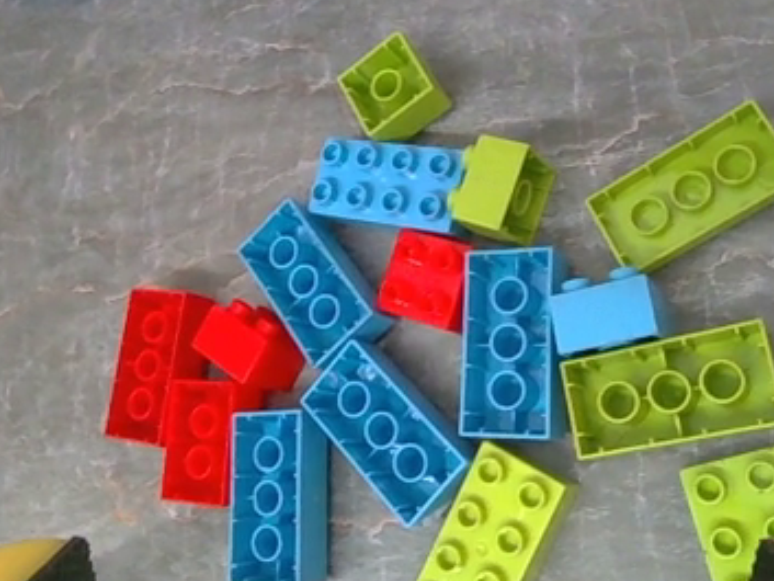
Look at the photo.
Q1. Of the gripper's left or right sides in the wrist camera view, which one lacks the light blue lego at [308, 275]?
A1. right

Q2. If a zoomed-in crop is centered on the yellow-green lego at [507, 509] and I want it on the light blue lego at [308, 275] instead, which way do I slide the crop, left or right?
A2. left

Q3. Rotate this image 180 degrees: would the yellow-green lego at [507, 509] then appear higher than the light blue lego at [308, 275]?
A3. yes

